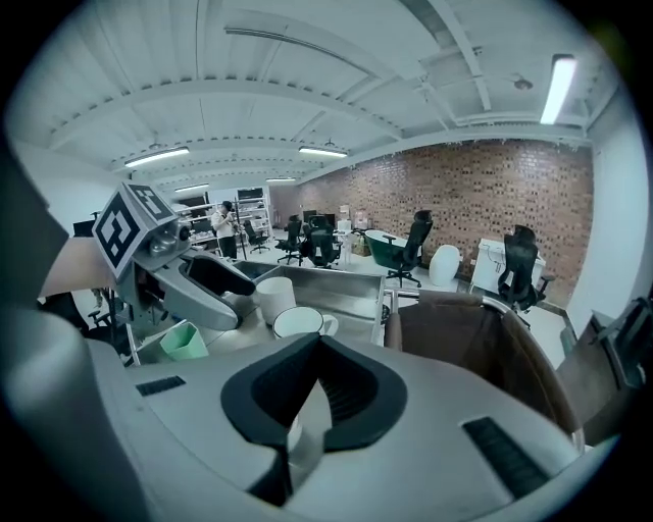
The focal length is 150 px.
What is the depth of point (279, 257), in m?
4.029
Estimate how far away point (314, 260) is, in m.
2.570
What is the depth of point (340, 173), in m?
4.277
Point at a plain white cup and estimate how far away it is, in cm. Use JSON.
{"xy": [272, 299], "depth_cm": 32.2}
